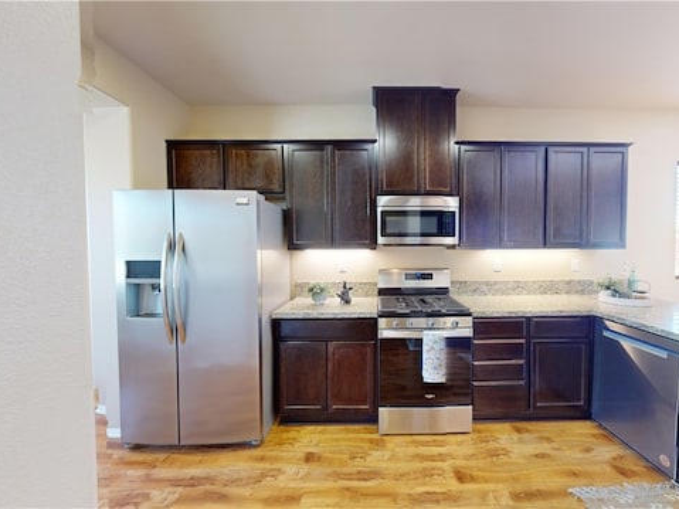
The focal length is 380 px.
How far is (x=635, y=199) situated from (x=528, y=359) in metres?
2.02

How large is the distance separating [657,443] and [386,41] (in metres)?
3.04

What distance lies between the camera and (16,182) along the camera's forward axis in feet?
1.85

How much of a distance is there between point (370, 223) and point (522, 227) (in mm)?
1344

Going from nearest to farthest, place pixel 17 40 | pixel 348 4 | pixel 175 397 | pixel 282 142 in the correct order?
pixel 17 40 < pixel 348 4 < pixel 175 397 < pixel 282 142

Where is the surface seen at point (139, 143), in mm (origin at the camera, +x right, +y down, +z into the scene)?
(-1486, -835, 3015)

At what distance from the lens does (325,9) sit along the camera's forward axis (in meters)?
2.09

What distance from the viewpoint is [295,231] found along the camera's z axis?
3.32 m

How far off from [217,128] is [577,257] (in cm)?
364

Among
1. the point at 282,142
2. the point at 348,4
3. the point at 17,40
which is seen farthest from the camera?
the point at 282,142

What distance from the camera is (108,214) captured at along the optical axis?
308cm

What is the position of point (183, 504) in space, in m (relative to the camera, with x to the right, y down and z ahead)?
(-0.85, 1.39, 2.20)

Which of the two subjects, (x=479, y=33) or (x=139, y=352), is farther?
(x=139, y=352)

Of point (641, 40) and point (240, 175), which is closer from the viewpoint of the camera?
point (641, 40)

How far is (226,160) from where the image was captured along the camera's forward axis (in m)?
3.35

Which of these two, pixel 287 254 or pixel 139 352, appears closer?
pixel 139 352

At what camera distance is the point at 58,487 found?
2.09 ft

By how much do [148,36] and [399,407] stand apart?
3.01 meters

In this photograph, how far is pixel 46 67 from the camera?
0.61 meters

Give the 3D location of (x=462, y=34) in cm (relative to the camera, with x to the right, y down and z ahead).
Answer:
(77, -136, 226)

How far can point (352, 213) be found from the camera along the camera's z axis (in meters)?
3.27

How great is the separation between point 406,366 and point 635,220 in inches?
107

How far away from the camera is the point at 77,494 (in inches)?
26.7
